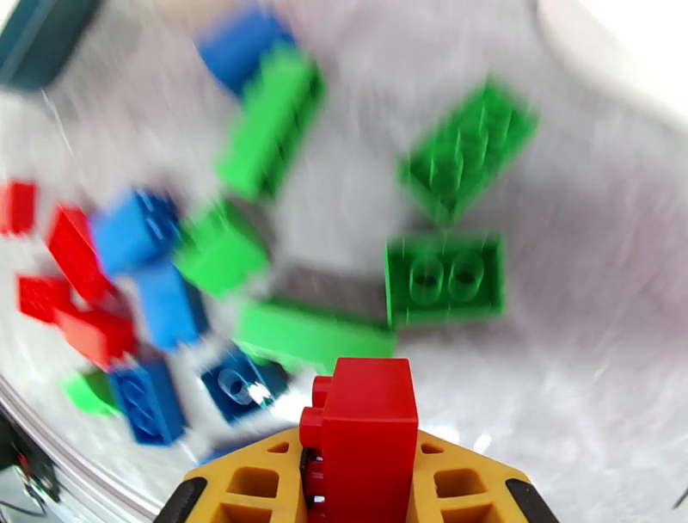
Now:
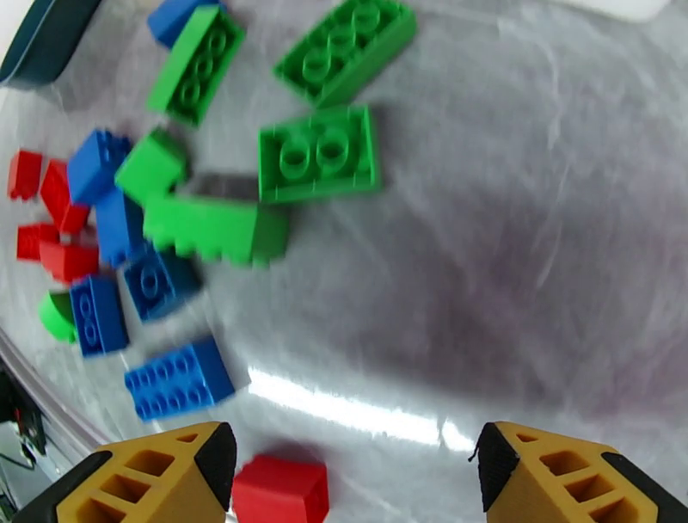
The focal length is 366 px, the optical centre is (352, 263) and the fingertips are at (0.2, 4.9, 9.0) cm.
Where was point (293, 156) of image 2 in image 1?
[424, 277]
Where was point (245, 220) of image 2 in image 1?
[376, 349]
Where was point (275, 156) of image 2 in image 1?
[404, 276]
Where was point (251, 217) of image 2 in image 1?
[384, 347]
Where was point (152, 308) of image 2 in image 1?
[242, 413]
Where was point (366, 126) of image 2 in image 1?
[501, 254]
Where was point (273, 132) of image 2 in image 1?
[402, 248]
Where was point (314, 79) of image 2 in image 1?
[445, 189]
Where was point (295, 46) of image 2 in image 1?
[420, 144]
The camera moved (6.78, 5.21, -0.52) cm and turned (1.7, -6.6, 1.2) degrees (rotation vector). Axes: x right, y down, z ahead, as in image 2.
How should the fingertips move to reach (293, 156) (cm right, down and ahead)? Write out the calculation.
Same point in image 1: (424, 277)
Lens distortion: small
Without the rotation = (424, 277) rotated by (-1.7, 6.6, -1.2) degrees = (470, 286)
Disparity in x = 470 − 293 = 177 px
Pixels from centre = 470 − 352 = 118 px
Depth = (focal length × move right − pixels from centre × move ahead) ÷ disparity = (366 × 6.78 − 118 × (-0.52)) ÷ 177 = (2481.48 − (-61.36)) ÷ 177 = 2542.84 ÷ 177 = 14.4 cm
Right of the camera ≈ -2.4 cm
Down from the camera ≈ -4.4 cm
Offset = (right, down, depth) − fingertips = (-2.4, -4.4, 14.4) − (0.2, 4.9, 9.0) = (-2.6, -9.3, 5.4) cm
Between the fingers? no
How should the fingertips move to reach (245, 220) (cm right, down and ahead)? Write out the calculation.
Same point in image 1: (376, 349)
Lens distortion: small
Without the rotation = (376, 349) rotated by (-1.7, 6.6, -1.2) degrees = (421, 361)
Disparity in x = 421 − 245 = 176 px
Pixels from centre = 421 − 352 = 69 px
Depth = (focal length × move right − pixels from centre × move ahead) ÷ disparity = (366 × 6.78 − 69 × (-0.52)) ÷ 176 = (2481.48 − (-35.88)) ÷ 176 = 2517.36 ÷ 176 = 14.3 cm
Right of the camera = (x − centre x) × depth ÷ focal length = (245 − 352) × 14.3 ÷ 366 = -4.2 cm
Down from the camera = (y − centre y) × depth ÷ focal length = (220 − 263) × 14.3 ÷ 366 = -1.7 cm
Offset = (right, down, depth) − fingertips = (-4.2, -1.7, 14.3) − (0.2, 4.9, 9.0) = (-4.4, -6.6, 5.3) cm
Between the fingers? no
